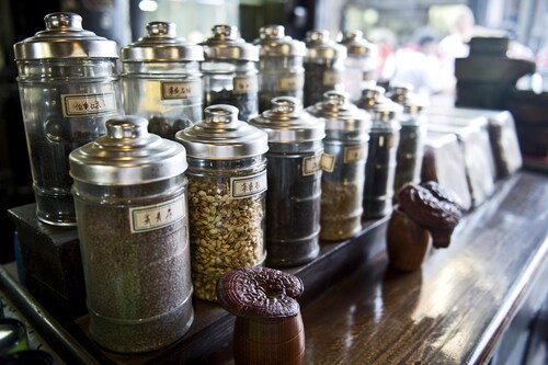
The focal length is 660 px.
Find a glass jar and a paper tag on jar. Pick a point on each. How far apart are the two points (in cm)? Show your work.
Glass jar: pixel (134, 237), depth ~ 70.5 cm
Paper tag on jar: pixel (156, 215), depth ~ 70.7 cm
Difference in the image plane ~ 3.3 cm
Depth difference = 70.7 - 70.5 = 0.2 cm
Distance = sqrt(difference in the image plane**2 + depth difference**2) = sqrt(3.3**2 + 0.2**2) = 3.3 cm
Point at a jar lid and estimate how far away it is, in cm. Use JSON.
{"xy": [127, 156], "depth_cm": 68.3}
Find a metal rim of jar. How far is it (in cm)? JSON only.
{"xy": [65, 41], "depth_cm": 75.9}
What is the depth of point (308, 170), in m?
0.92
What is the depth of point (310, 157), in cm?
91.1
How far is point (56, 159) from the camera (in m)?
0.82
